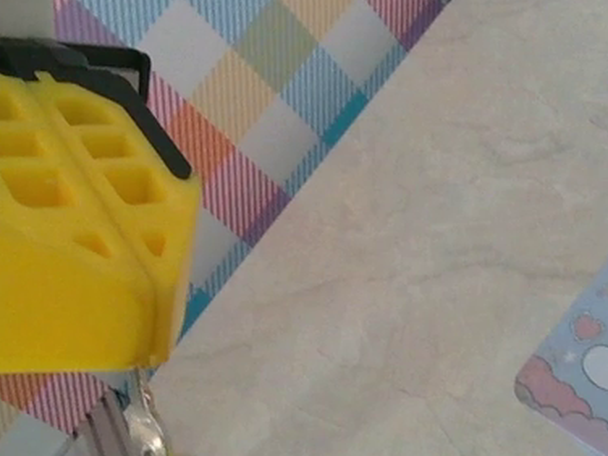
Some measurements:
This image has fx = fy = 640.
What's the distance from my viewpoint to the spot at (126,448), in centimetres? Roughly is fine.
From the viewpoint of this photo, the spot at (126,448) is 69 cm away.
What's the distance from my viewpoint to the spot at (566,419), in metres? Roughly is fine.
From the viewpoint of this photo, the spot at (566,419) is 0.31 m away.
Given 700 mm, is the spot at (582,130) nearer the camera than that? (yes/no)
Yes
